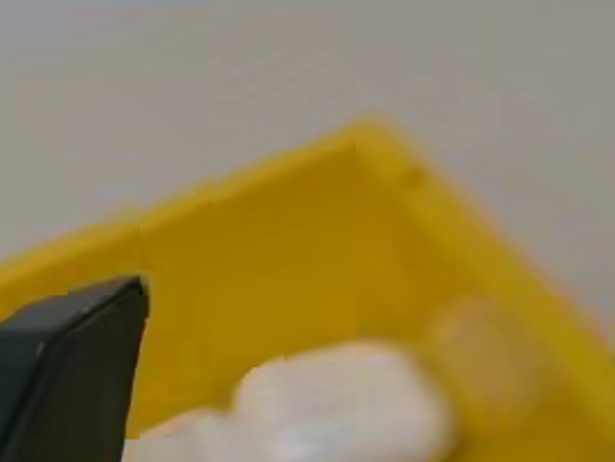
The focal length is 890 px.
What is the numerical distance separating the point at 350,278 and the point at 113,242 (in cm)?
5.5

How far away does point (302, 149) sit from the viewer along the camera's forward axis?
0.201 m

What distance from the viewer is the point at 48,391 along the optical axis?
0.234 feet

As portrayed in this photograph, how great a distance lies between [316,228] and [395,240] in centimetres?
1.9

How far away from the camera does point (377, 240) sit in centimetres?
20.8

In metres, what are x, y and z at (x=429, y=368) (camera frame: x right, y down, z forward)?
(0.029, 0.033, 0.212)

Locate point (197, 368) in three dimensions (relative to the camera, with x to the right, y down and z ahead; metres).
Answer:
(-0.026, 0.032, 0.208)

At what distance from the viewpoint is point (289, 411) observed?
19.1 centimetres

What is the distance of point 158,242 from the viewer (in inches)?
7.73

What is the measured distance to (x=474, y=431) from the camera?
0.197 meters

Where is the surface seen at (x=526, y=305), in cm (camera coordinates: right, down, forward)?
(3.9, 1.3, 15.6)

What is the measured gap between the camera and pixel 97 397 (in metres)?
0.084

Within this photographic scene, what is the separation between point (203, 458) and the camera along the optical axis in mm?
193

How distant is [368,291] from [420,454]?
45 mm

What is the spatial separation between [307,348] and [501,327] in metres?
0.063

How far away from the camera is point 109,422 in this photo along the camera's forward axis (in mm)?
87

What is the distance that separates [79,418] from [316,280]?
132mm

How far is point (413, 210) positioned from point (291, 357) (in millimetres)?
49
